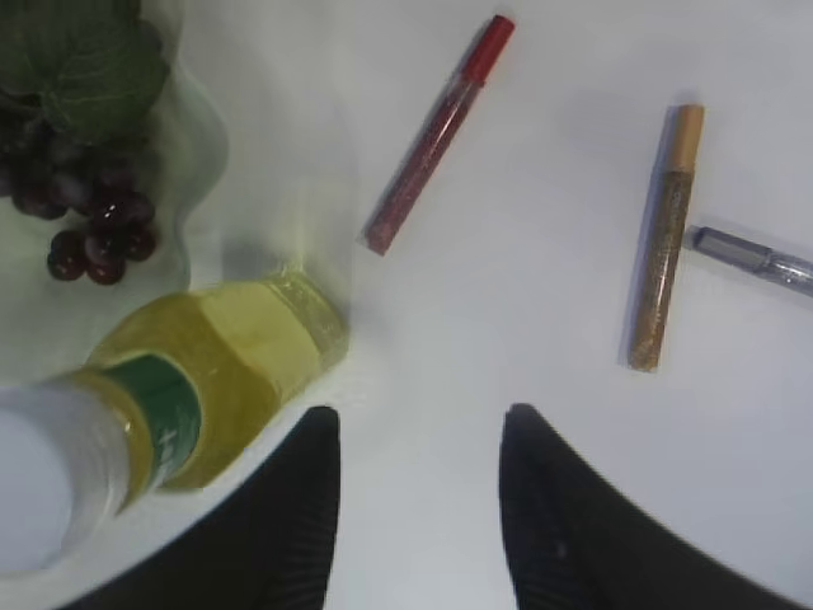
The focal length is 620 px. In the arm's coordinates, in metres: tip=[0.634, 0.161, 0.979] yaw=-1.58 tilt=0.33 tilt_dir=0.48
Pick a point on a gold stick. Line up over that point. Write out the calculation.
Gold stick: pixel (667, 242)
Spot straight below the gripper: (477, 315)
Gap right in the image ~ 0.090 m
Gap up in the image ~ 0.039 m
Image right, in the arm's axes = (cos(yaw), sin(yaw)) = (cos(-1.58), sin(-1.58)) = (-0.009, -1.000)
Image up, in the arm's axes = (-sin(yaw), cos(yaw)) = (1.000, -0.009)
Move = gap right * image right + gap up * image up = 0.090 * (-0.009, -1.000) + 0.039 * (1.000, -0.009) = (0.038, -0.090) m
Goal = tip + move = (0.634, 0.161) + (0.038, -0.090) = (0.672, 0.071) m
Length of the move = sqrt(0.038**2 + (-0.090)**2) = 0.098 m
Lined up to begin with (within 0.02 m)? 0.098 >= 0.02, so no
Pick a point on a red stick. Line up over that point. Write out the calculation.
Red stick: pixel (437, 126)
Spot straight below the gripper: (477, 315)
Gap right in the image ~ -0.021 m
Gap up in the image ~ 0.097 m
Image right, in the arm's axes = (cos(yaw), sin(yaw)) = (cos(-1.58), sin(-1.58)) = (-0.009, -1.000)
Image up, in the arm's axes = (-sin(yaw), cos(yaw)) = (1.000, -0.009)
Move = gap right * image right + gap up * image up = -0.021 * (-0.009, -1.000) + 0.097 * (1.000, -0.009) = (0.097, 0.020) m
Goal = tip + move = (0.634, 0.161) + (0.097, 0.020) = (0.731, 0.181) m
Length of the move = sqrt(0.097**2 + 0.020**2) = 0.099 m
Lined up to begin with (within 0.02 m)? 0.099 >= 0.02, so no
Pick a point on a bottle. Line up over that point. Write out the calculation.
Bottle: pixel (215, 381)
Spot straight below the gripper: (477, 315)
Gap right in the image ~ -0.076 m
Gap up in the image ~ -0.006 m
Image right, in the arm's axes = (cos(yaw), sin(yaw)) = (cos(-1.58), sin(-1.58)) = (-0.009, -1.000)
Image up, in the arm's axes = (-sin(yaw), cos(yaw)) = (1.000, -0.009)
Move = gap right * image right + gap up * image up = -0.076 * (-0.009, -1.000) + (-0.006) * (1.000, -0.009) = (-0.005, 0.076) m
Goal = tip + move = (0.634, 0.161) + (-0.005, 0.076) = (0.629, 0.237) m
Length of the move = sqrt((-0.005)**2 + 0.076**2) = 0.076 m
Lined up to begin with (within 0.02 m)? 0.076 >= 0.02, so no
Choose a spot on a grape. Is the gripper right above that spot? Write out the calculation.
Grape: pixel (98, 243)
Spot straight below the gripper: (477, 315)
Gap right in the image ~ -0.182 m
Gap up in the image ~ 0.037 m
Image right, in the arm's axes = (cos(yaw), sin(yaw)) = (cos(-1.58), sin(-1.58)) = (-0.009, -1.000)
Image up, in the arm's axes = (-sin(yaw), cos(yaw)) = (1.000, -0.009)
Move = gap right * image right + gap up * image up = -0.182 * (-0.009, -1.000) + 0.037 * (1.000, -0.009) = (0.039, 0.182) m
Goal = tip + move = (0.634, 0.161) + (0.039, 0.182) = (0.673, 0.343) m
Length of the move = sqrt(0.039**2 + 0.182**2) = 0.186 m
Lined up (within 0.02 m)? 0.186 >= 0.02, so no
